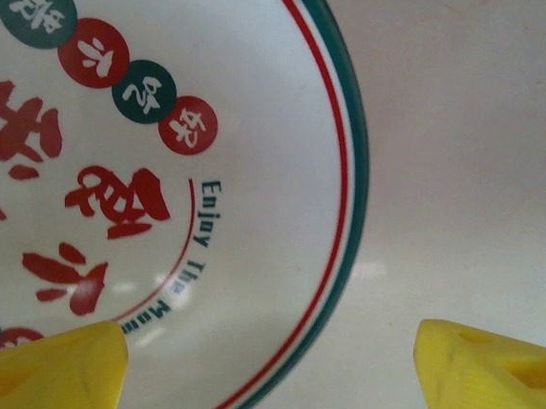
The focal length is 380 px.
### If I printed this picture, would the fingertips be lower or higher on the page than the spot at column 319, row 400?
Higher

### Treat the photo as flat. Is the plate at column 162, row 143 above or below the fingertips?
Above

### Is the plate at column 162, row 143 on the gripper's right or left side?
Left

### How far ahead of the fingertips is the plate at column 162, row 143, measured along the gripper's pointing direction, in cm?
Roughly 3.1 cm

